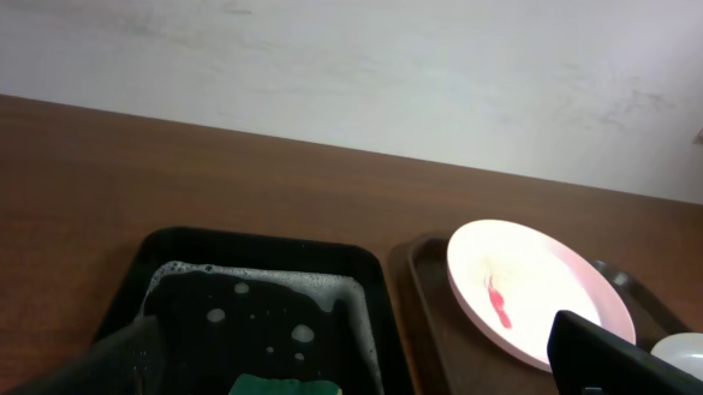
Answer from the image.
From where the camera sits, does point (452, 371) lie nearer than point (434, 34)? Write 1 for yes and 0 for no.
1
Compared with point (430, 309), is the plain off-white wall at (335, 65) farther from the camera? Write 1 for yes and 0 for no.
1
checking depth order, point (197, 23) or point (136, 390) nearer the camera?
Point (136, 390)
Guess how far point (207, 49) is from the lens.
53.6cm
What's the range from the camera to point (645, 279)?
49.3cm
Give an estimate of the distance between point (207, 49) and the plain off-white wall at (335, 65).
17.8cm
